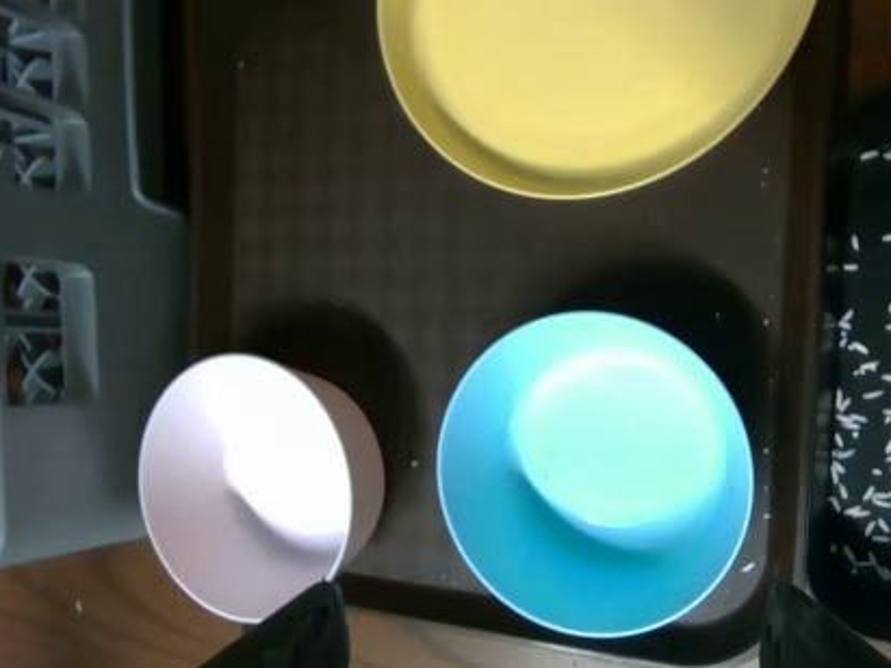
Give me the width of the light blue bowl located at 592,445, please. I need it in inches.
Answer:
4.8
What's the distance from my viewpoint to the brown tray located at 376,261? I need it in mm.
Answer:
336
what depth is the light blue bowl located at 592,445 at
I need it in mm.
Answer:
299
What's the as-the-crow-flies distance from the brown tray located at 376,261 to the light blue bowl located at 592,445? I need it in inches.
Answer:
5.4
